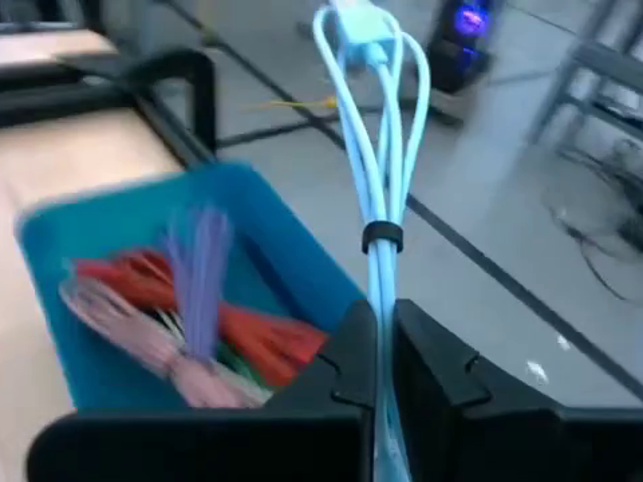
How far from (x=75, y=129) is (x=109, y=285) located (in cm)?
26.1

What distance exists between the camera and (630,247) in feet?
5.884

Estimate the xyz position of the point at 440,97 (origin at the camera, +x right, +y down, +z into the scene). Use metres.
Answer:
(0.640, -0.775, 2.311)

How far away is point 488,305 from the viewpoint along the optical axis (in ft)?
4.710

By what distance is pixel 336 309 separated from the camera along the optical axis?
0.243 m

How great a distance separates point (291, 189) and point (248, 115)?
61.5 centimetres

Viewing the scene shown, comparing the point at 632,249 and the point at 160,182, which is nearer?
the point at 160,182

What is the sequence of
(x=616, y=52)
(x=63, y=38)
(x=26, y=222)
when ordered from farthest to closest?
(x=616, y=52) > (x=63, y=38) > (x=26, y=222)

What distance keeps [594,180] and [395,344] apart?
8.308ft

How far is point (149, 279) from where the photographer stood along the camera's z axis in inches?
9.03

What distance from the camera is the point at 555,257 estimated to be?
167.5 cm

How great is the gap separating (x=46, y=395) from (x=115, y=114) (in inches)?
11.80

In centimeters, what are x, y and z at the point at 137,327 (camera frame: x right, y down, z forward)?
(-8.4, 4.0, 20.1)

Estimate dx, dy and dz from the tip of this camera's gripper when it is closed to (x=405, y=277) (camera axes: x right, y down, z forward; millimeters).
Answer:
(276, 108, 1381)

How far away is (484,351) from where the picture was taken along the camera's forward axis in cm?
129.8

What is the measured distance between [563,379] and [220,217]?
4.385 feet

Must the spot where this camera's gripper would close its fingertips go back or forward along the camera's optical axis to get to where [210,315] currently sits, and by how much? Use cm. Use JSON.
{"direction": "forward", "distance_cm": 11.1}

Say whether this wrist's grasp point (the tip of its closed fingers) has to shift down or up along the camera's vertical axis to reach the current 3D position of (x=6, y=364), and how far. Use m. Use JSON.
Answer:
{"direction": "down", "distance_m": 0.048}

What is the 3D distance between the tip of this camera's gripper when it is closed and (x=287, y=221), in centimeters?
15.5

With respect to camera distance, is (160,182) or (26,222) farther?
(160,182)

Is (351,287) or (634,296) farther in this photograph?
(634,296)

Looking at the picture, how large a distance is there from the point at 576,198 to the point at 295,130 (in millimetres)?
1390

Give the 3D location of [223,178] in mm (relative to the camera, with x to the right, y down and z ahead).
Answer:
(-60, -38, 268)

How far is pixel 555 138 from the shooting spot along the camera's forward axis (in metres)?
2.475

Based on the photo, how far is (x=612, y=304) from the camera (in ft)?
4.979

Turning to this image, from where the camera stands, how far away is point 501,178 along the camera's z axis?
2066mm

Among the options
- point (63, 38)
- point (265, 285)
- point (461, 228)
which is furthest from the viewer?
point (461, 228)
